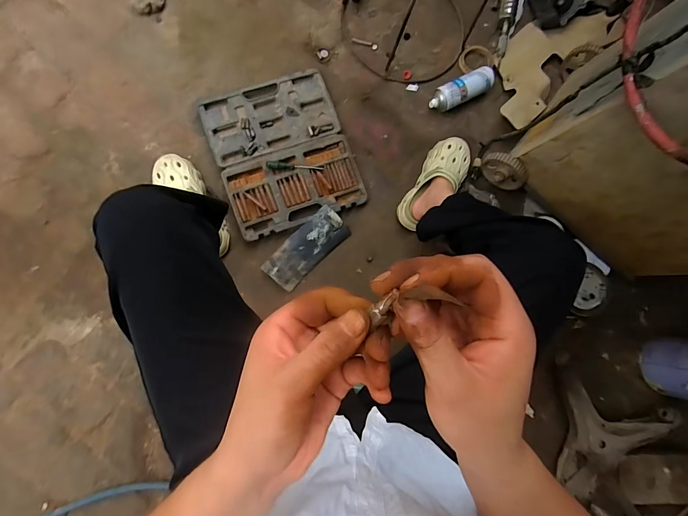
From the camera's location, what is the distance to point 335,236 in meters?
0.931

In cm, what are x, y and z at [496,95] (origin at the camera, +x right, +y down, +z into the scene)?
(42.9, -45.8, 102.1)

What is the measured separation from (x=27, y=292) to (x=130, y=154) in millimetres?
409

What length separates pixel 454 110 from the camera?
1.012 meters

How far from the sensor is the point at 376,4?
1042mm

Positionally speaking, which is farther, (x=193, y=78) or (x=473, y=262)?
(x=193, y=78)

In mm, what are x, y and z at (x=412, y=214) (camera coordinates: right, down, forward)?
(177, -110, 927)

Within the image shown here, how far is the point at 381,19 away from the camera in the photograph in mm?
1041

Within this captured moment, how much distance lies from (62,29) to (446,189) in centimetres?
107.9

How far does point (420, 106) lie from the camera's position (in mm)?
1007

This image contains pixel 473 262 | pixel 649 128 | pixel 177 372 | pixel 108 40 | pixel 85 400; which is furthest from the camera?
pixel 108 40

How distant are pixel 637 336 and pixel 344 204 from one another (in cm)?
91.1

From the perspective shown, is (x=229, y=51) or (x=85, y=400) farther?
(x=229, y=51)

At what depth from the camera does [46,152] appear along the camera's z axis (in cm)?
89.5

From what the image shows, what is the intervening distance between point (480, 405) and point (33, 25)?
1.337 m

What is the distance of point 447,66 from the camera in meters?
1.022

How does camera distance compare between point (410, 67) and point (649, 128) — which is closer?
point (649, 128)

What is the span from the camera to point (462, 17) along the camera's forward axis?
1.040 meters

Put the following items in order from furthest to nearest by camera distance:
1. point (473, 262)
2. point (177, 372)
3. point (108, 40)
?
point (108, 40)
point (177, 372)
point (473, 262)

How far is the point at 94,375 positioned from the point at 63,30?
0.888 m

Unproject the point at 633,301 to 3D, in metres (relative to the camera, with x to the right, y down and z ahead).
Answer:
(0.805, 0.120, 1.006)

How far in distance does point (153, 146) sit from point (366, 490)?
939mm

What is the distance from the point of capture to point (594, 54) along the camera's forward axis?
98.2 centimetres
